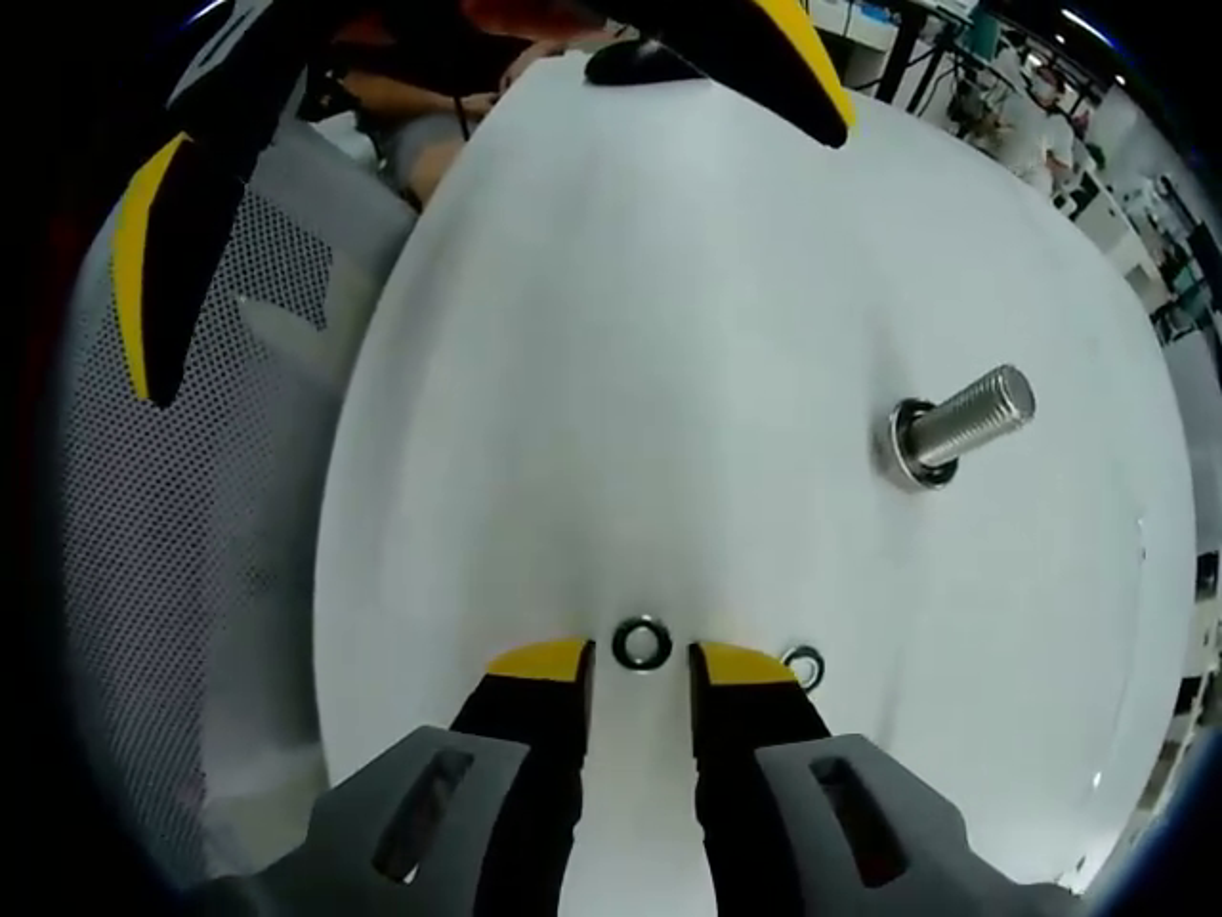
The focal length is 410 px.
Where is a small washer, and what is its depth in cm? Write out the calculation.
Position in the image: (644, 644)
Opposite edges: (611, 643), (671, 643)
Size in pixels = 671 - 611 = 60 px
Physical size ~ 1.9 cm
Depth = focal length * physical size / size in pixels = 410 * 1.9 / 60 = 13.0 cm
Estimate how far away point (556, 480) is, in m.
0.137
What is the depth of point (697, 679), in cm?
8.8
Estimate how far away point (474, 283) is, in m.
0.160
